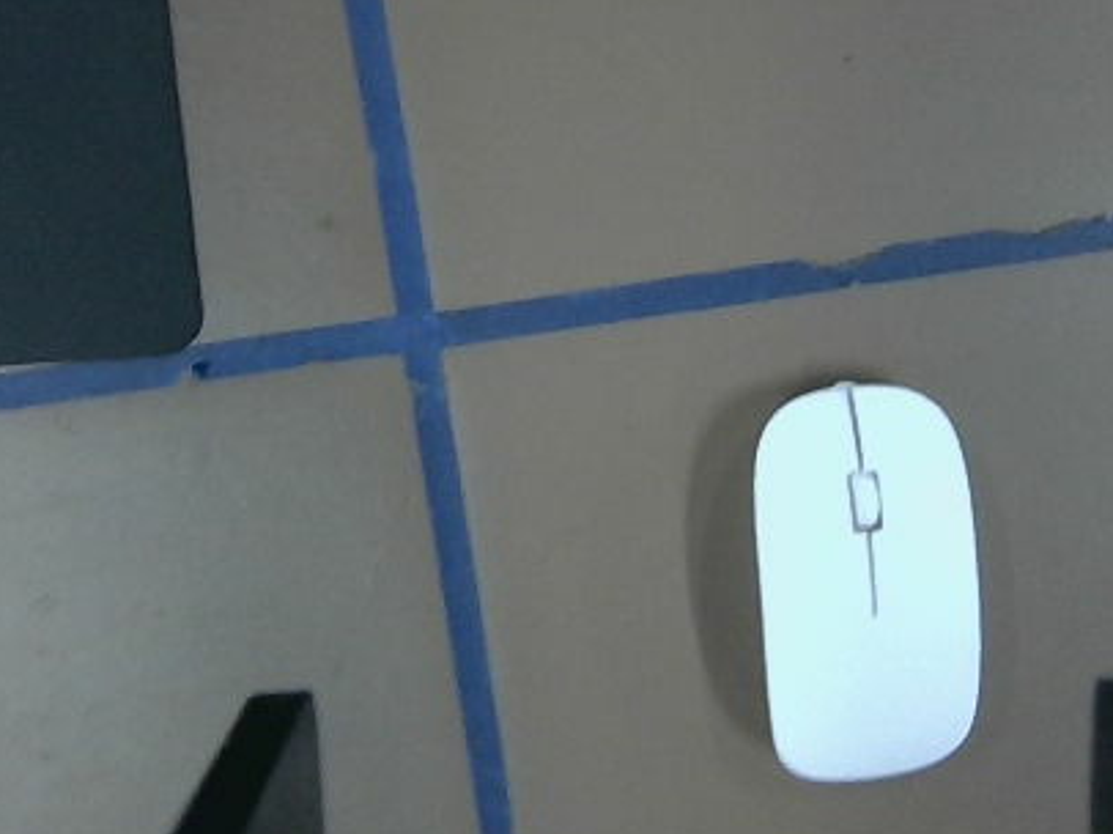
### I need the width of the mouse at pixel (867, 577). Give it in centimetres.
5.6 cm

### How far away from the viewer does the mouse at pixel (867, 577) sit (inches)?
13.0 in

